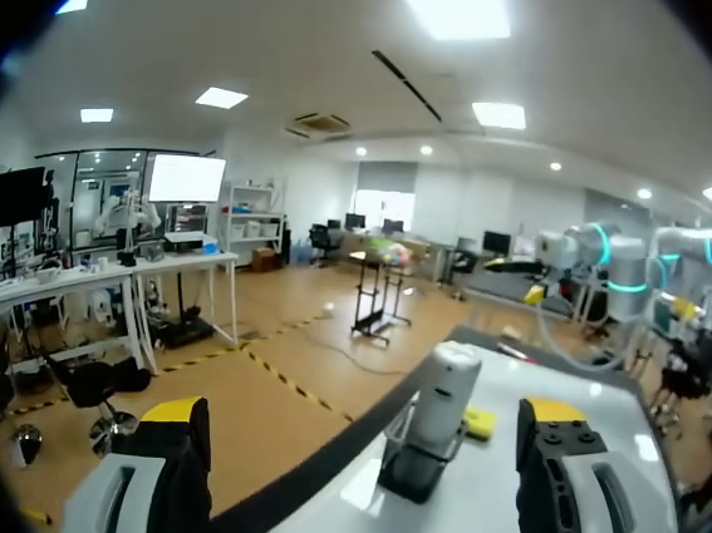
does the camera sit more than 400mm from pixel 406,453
nope
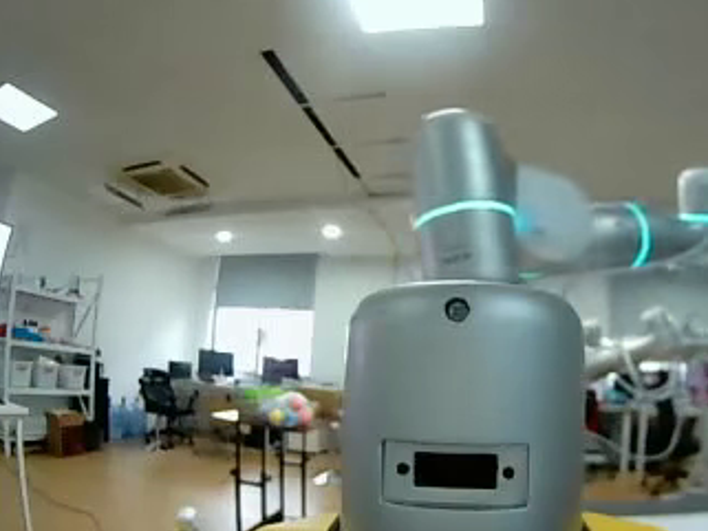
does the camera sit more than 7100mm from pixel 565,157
nope
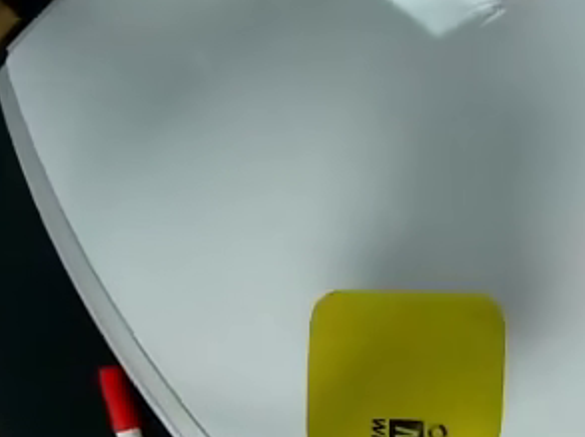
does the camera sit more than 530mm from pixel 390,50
nope
